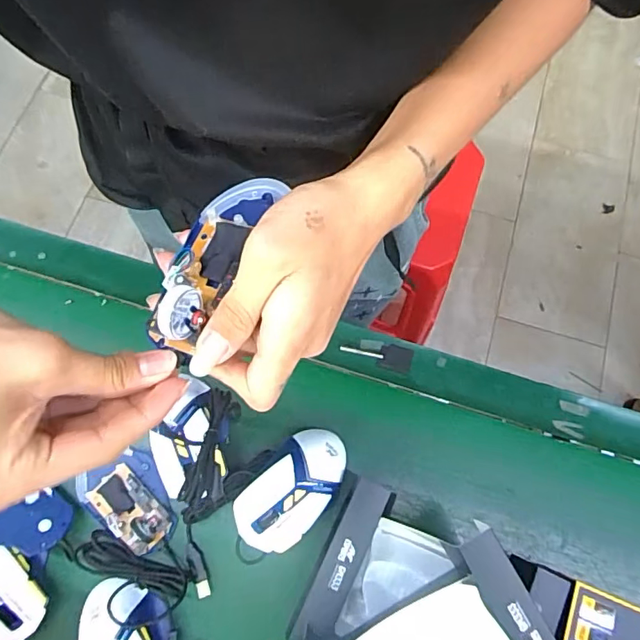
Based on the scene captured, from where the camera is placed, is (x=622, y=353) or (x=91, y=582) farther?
(x=622, y=353)

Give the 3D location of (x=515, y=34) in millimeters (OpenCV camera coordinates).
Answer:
(105, -152, 265)

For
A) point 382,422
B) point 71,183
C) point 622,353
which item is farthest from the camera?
point 71,183

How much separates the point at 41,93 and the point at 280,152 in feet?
5.053

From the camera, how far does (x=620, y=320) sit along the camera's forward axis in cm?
130.8

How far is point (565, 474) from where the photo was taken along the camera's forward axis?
49.7 cm

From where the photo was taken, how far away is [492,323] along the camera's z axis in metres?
1.301

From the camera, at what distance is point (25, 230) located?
558 millimetres

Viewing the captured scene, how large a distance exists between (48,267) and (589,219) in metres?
1.380

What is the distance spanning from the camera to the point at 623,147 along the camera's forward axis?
4.778 feet

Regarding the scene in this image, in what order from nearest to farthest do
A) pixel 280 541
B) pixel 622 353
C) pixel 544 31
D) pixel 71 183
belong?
pixel 544 31 → pixel 280 541 → pixel 622 353 → pixel 71 183

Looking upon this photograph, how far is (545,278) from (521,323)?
0.150 meters

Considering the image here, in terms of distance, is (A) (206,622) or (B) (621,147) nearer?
(A) (206,622)

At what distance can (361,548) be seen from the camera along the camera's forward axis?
429mm

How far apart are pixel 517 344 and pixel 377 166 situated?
45.23 inches

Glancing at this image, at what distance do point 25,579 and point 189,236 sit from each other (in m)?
0.356

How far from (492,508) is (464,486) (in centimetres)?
3.3

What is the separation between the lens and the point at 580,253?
1366 millimetres

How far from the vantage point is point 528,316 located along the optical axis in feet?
4.299

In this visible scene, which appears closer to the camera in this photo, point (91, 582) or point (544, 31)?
point (544, 31)

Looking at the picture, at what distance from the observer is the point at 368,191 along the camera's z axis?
24.5cm

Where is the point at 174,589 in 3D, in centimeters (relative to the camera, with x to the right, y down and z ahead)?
(-12.9, 23.9, 43.9)

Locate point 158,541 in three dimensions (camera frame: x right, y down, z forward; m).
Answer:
(-0.149, 0.205, 0.459)
